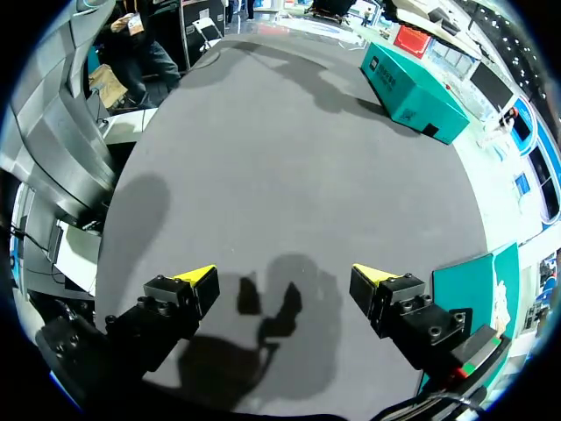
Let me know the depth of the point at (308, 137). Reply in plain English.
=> It's 344 mm away.
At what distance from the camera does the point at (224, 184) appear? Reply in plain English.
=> The depth is 280 mm.
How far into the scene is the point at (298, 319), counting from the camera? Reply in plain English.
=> Close to 211 mm.
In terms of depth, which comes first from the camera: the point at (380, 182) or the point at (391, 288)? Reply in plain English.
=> The point at (391, 288).
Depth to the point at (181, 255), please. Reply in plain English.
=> Around 226 mm.
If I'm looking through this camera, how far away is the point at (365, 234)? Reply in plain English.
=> About 274 mm from the camera.
